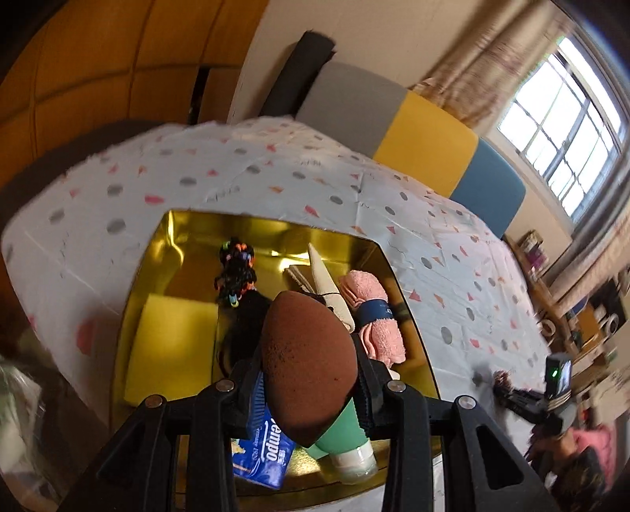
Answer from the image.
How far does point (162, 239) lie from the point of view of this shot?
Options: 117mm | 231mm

231mm

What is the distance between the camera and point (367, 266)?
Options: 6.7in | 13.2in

13.2in

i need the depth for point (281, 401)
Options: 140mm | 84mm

84mm

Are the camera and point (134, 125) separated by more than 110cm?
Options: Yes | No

No

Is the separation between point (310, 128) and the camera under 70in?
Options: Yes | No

Yes

